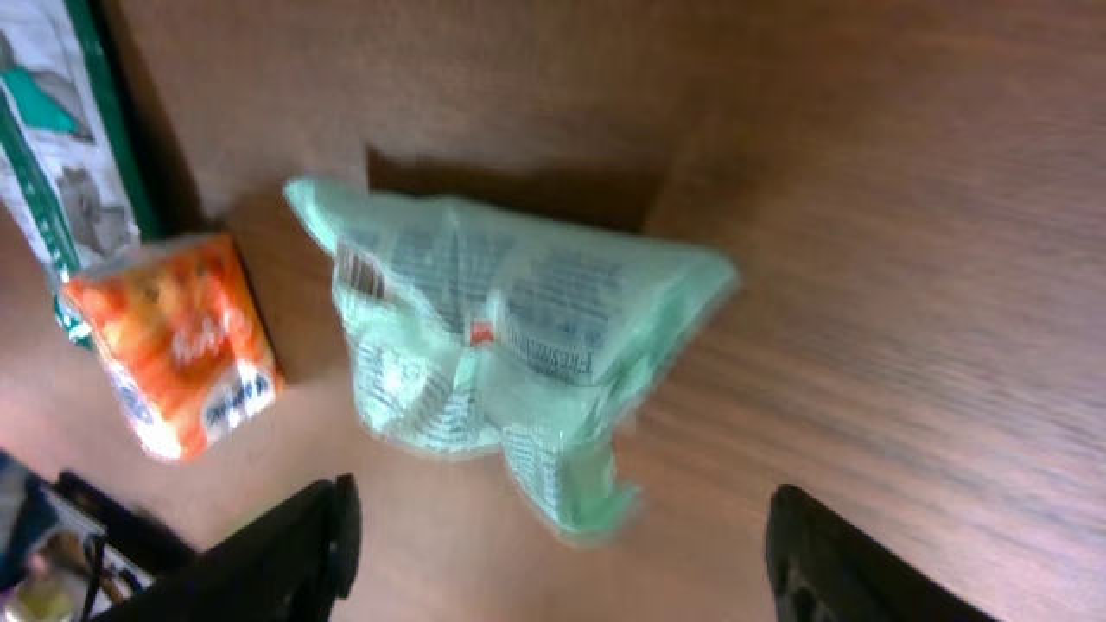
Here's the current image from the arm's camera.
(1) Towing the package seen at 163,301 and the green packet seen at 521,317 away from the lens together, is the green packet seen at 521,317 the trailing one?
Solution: yes
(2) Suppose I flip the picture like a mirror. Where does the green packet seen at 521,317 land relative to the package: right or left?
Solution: left
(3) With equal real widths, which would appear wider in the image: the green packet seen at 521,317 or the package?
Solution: the green packet
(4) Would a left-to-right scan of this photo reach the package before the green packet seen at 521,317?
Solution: yes
